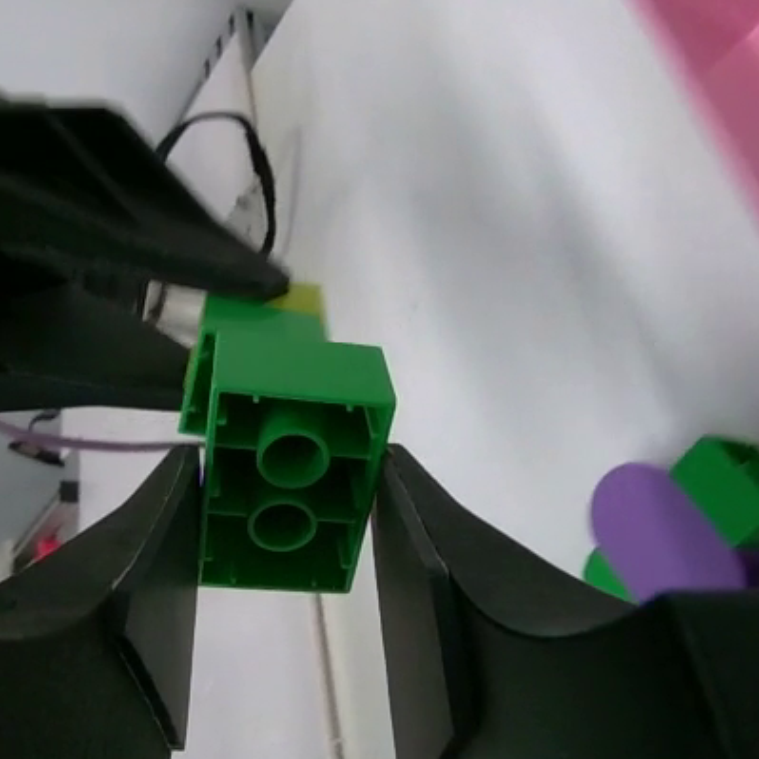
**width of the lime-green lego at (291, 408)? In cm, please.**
3.1 centimetres

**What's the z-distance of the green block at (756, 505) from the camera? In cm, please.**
22.3 centimetres

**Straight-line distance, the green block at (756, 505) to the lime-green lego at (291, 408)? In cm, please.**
16.9 centimetres

